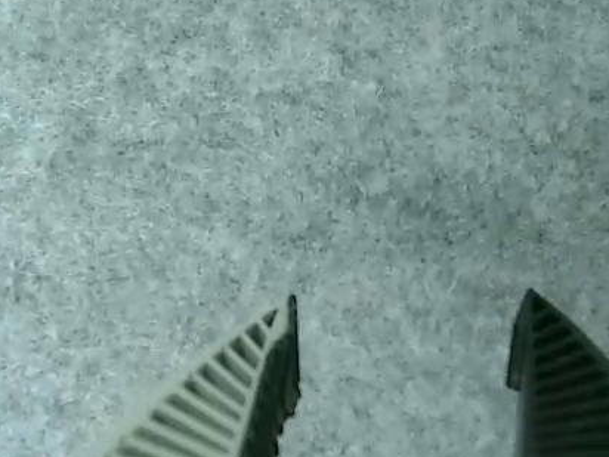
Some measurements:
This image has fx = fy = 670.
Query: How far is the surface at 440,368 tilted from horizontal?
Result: 0°
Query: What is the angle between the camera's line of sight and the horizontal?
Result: 88°
